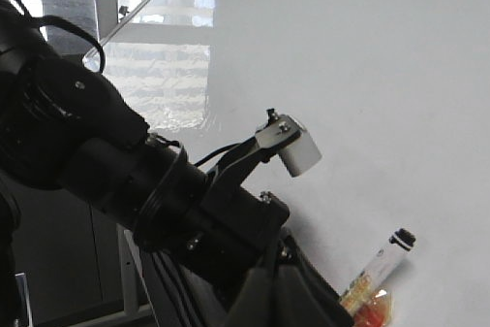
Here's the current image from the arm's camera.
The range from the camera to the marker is 337 millimetres.
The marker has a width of 16 millimetres.
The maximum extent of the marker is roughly 71 millimetres.
